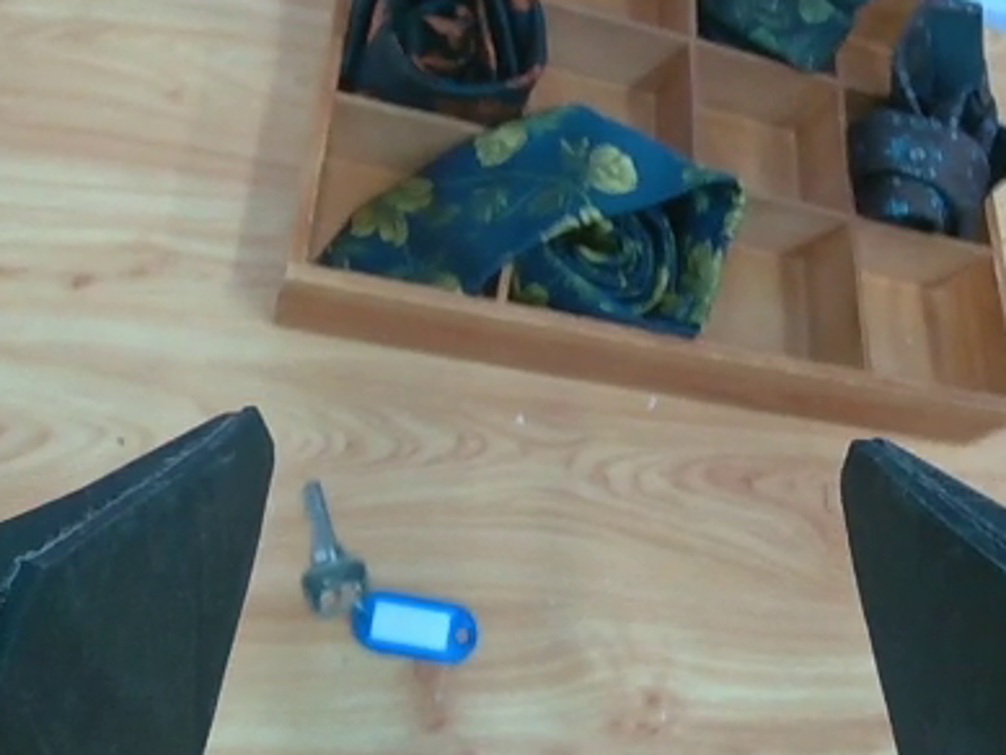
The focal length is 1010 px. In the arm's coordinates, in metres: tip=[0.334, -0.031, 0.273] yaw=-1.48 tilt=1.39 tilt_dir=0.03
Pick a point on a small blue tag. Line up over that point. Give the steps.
Small blue tag: pixel (396, 624)
Going straight down, the gripper lands at: (331, 697)
Error right in the image ≈ 0.020 m
Error up in the image ≈ 0.026 m
Image right, in the arm's axes = (cos(yaw), sin(yaw)) = (cos(-1.48), sin(-1.48)) = (0.091, -0.996)
Image up, in the arm's axes = (-sin(yaw), cos(yaw)) = (0.996, 0.091)
Move = error right × image right + error up × image up = 0.020 × (0.091, -0.996) + 0.026 × (0.996, 0.091) = (0.028, -0.018) m
Goal = tip + move = (0.334, -0.031) + (0.028, -0.018) = (0.362, -0.049) m
Distance to move = √(0.028² + (-0.018)²) = 0.033 m
Lined up before moving (within 0.02 m)? 0.033 ≥ 0.02, so no
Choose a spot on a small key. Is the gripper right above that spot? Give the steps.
Small key: pixel (334, 583)
Going straight down, the gripper lands at: (331, 697)
Error right in the image ≈ -0.003 m
Error up in the image ≈ 0.040 m
Image right, in the arm's axes = (cos(yaw), sin(yaw)) = (cos(-1.48), sin(-1.48)) = (0.091, -0.996)
Image up, in the arm's axes = (-sin(yaw), cos(yaw)) = (0.996, 0.091)
Move = error right × image right + error up × image up = -0.003 × (0.091, -0.996) + 0.040 × (0.996, 0.091) = (0.040, 0.007) m
Goal = tip + move = (0.334, -0.031) + (0.040, 0.007) = (0.374, -0.024) m
Distance to move = √(0.040² + 0.007²) = 0.041 m
Lined up (within 0.02 m)? 0.041 ≥ 0.02, so no
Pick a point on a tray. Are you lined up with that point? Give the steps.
Tray: pixel (852, 319)
Going straight down, the gripper lands at: (331, 697)
Error right in the image ≈ 0.219 m
Error up in the image ≈ 0.180 m
Image right, in the arm's axes = (cos(yaw), sin(yaw)) = (cos(-1.48), sin(-1.48)) = (0.091, -0.996)
Image up, in the arm's axes = (-sin(yaw), cos(yaw)) = (0.996, 0.091)
Move = error right × image right + error up × image up = 0.219 × (0.091, -0.996) + 0.180 × (0.996, 0.091) = (0.199, -0.202) m
Goal = tip + move = (0.334, -0.031) + (0.199, -0.202) = (0.533, -0.233) m
Distance to move = √(0.199² + (-0.202)²) = 0.284 m
Lined up (within 0.02 m)? 0.284 ≥ 0.02, so no
